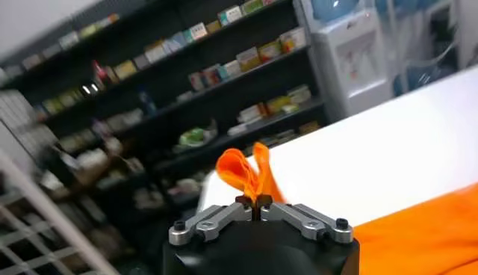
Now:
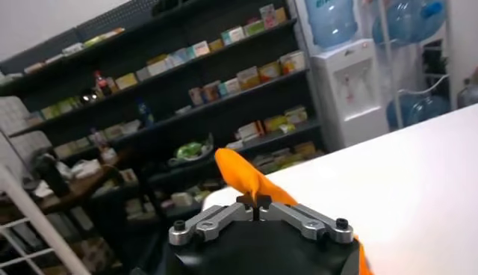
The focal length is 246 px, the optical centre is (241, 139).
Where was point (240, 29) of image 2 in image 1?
[237, 8]
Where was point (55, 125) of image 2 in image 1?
[58, 118]
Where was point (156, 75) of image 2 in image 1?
[154, 62]
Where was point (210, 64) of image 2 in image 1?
[209, 47]
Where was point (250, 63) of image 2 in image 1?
[249, 43]
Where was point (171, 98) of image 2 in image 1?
[171, 84]
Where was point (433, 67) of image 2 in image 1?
[442, 35]
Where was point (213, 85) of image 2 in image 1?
[213, 69]
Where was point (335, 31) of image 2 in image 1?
[336, 3]
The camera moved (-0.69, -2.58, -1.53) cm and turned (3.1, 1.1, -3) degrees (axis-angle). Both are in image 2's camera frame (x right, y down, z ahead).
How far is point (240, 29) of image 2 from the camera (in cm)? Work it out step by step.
Same point in image 1: (237, 8)
Lens distortion: small
With the camera's turn undone = (237, 8) rotated by (-3.1, -1.1, 3) degrees = (239, 24)
Disparity in y = 24 - 29 = -5 px, too small to triangulate
Depth ~ 159.3 cm
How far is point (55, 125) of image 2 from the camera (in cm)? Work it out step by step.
Same point in image 1: (58, 118)
Lens distortion: small
With the camera's turn undone = (58, 118) rotated by (-3.1, -1.1, 3) degrees = (52, 121)
Disparity in y = 121 - 125 = -4 px, too small to triangulate
Depth ~ 201.5 cm
